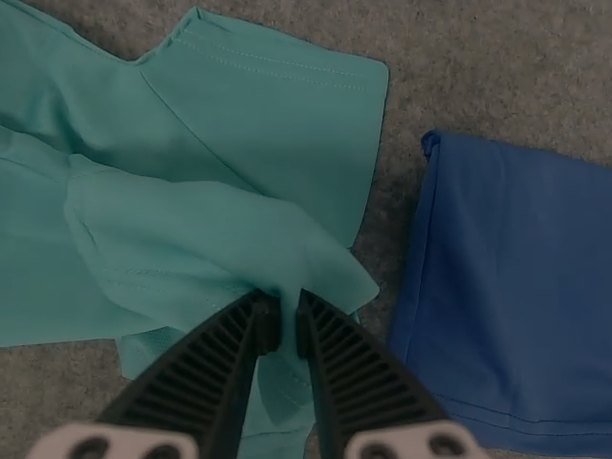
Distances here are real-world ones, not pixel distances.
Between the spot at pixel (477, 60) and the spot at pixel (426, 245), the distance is 12 cm.
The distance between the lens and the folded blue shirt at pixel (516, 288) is 22 cm.
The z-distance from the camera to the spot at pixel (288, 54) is 23 cm.
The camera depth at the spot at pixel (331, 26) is 23 cm.
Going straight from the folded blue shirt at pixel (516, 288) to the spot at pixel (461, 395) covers 6 cm.
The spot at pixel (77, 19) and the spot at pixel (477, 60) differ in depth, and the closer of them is the spot at pixel (77, 19).
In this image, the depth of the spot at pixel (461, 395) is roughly 22 cm.
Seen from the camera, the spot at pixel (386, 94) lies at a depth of 24 cm.
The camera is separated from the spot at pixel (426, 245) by 22 cm.
